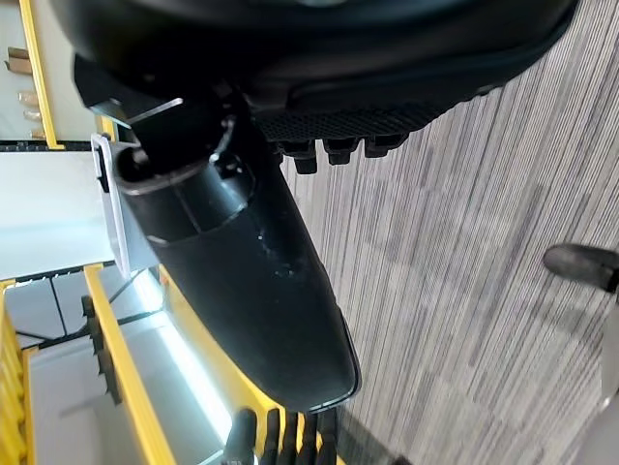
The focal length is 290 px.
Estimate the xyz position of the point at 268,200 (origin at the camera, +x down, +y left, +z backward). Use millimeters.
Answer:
(-8, 8, -61)

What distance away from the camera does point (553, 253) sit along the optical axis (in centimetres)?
49.1

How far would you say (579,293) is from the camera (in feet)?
1.548

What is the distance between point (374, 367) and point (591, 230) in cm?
60.9

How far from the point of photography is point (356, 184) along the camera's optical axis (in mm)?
795

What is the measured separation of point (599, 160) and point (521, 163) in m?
0.099

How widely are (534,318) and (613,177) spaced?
25.7 cm

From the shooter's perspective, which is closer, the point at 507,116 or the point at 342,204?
the point at 507,116

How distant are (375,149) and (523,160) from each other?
1.708 feet

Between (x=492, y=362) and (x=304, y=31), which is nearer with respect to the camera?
(x=304, y=31)

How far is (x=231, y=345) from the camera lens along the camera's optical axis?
0.245 ft

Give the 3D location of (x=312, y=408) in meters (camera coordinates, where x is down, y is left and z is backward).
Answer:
(0.053, -0.002, -0.092)

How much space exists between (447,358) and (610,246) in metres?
0.378

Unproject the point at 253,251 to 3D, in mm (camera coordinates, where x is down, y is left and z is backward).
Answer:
(2, 11, -62)

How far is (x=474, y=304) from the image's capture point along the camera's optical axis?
1.986 ft

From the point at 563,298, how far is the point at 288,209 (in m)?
0.619

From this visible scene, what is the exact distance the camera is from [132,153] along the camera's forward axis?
0.060 m

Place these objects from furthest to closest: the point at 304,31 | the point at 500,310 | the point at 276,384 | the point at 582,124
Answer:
the point at 500,310 → the point at 582,124 → the point at 276,384 → the point at 304,31

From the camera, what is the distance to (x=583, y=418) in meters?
0.490

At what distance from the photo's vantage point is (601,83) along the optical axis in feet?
1.355

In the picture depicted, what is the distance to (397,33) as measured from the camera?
1.86 inches

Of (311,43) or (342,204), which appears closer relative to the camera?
(311,43)

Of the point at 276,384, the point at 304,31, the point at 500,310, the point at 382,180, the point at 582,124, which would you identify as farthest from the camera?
the point at 382,180
